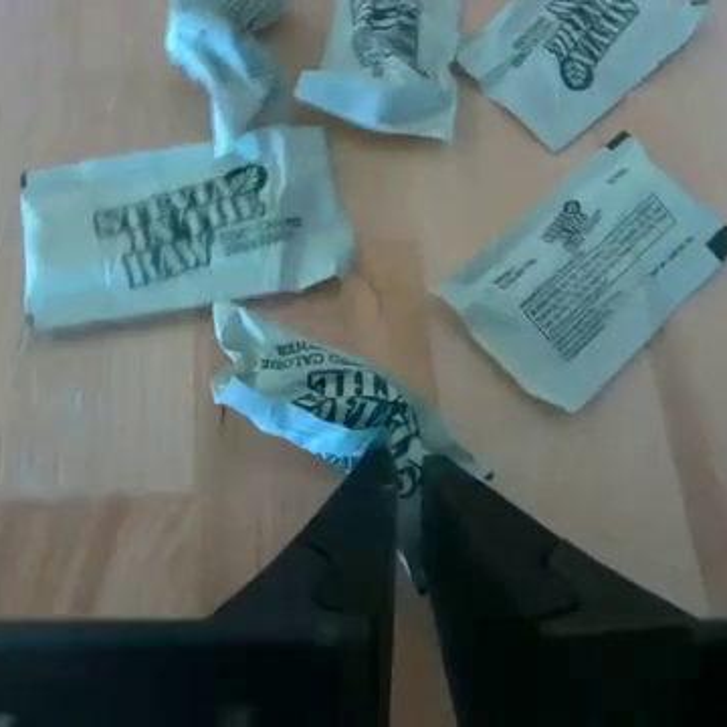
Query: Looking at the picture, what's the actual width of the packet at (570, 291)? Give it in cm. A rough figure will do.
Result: Roughly 3 centimetres
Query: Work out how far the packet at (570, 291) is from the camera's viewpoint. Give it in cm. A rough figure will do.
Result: Roughly 13 centimetres
